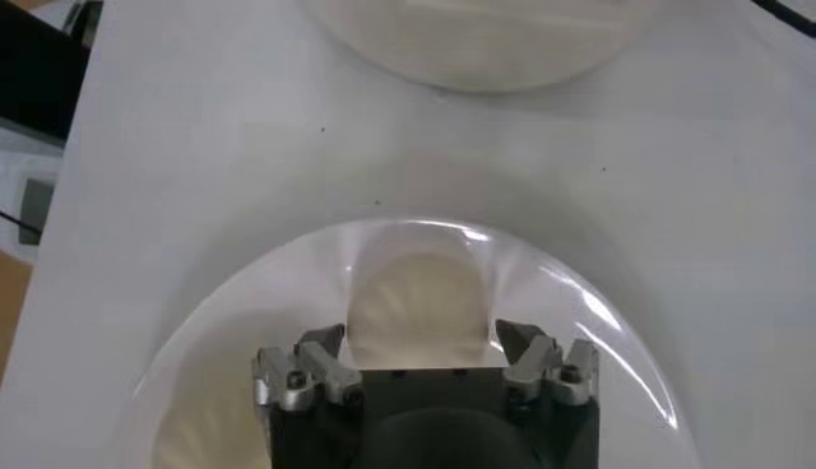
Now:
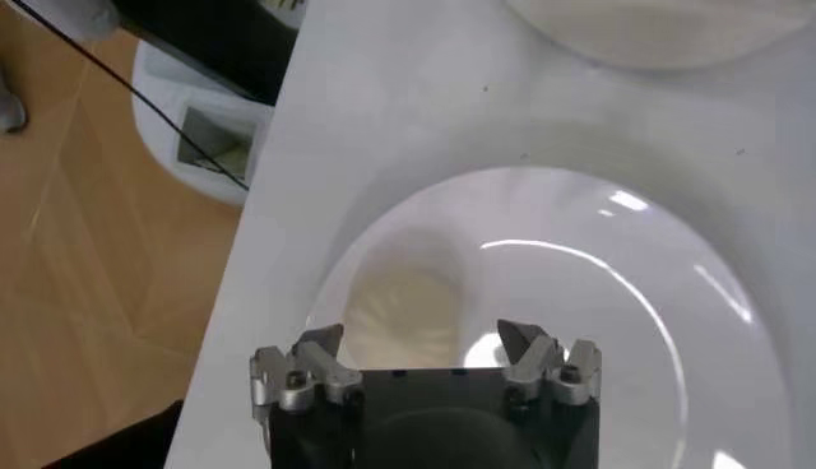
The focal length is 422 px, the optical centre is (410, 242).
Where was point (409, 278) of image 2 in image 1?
[242, 380]
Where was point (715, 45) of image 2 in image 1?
[559, 61]
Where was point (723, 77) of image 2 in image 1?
[573, 93]
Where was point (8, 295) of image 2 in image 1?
out of view
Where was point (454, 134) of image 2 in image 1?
[290, 187]
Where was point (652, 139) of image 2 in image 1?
[513, 167]
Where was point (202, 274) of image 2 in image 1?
hidden
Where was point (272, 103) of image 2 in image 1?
hidden
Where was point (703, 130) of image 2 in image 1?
[563, 151]
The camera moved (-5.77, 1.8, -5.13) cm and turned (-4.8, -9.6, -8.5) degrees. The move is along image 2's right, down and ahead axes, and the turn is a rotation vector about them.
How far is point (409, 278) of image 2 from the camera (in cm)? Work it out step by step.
Same point in image 1: (242, 380)
Lens distortion: small
Without the rotation = (242, 380) rotated by (4.8, 9.6, 8.5) degrees = (307, 317)
Parallax in x = 307 - 409 = -102 px
Pixels from centre = 307 - 410 = -103 px
Depth = (focal length * move right - pixels from centre * move ahead) / parallax = (422 * (-5.77) - (-103) * (-5.13)) / (-102) = (-2434.94 - 528.39) / (-102) = -2963.33 / (-102) = 29.1 cm
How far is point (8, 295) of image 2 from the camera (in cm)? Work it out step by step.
Same point in image 1: out of view, so can't triangulate
Depth by eye: about 121.4 cm
